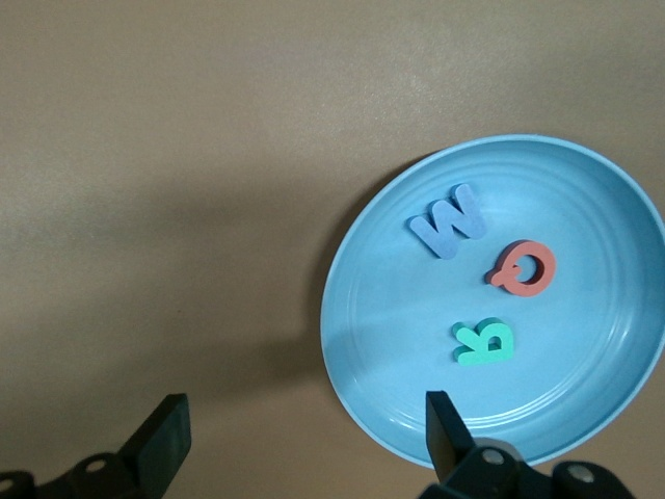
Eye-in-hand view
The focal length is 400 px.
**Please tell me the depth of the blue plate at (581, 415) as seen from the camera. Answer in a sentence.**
The blue plate at (581, 415) has a depth from the camera of 24.3 centimeters.

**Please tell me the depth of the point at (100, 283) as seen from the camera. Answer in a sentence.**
The point at (100, 283) has a depth from the camera of 22.6 centimeters.

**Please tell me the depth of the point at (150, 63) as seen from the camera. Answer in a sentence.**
The point at (150, 63) has a depth from the camera of 20.3 centimeters.

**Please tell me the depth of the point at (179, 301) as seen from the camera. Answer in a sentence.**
The point at (179, 301) has a depth from the camera of 23.1 centimeters.

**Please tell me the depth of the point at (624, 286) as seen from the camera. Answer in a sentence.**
The point at (624, 286) has a depth from the camera of 23.4 centimeters.

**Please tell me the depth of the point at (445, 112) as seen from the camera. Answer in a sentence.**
The point at (445, 112) has a depth from the camera of 21.6 centimeters.

